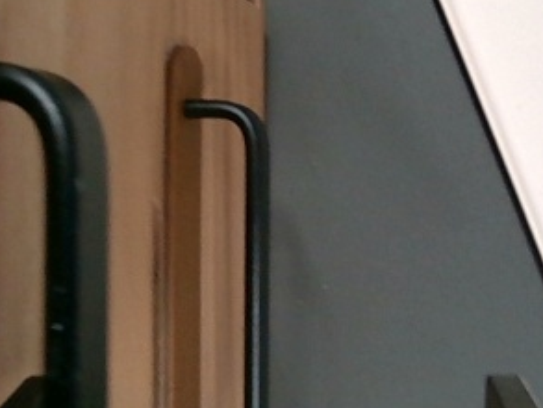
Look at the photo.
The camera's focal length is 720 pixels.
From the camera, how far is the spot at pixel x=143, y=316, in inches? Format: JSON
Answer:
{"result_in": 9.7}
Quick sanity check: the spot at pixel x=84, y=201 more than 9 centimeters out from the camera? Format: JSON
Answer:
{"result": true}
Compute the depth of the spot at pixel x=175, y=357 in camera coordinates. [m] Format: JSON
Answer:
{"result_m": 0.274}
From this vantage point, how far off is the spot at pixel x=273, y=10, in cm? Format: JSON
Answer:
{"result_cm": 40.1}
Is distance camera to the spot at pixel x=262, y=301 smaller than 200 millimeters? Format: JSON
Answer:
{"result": false}
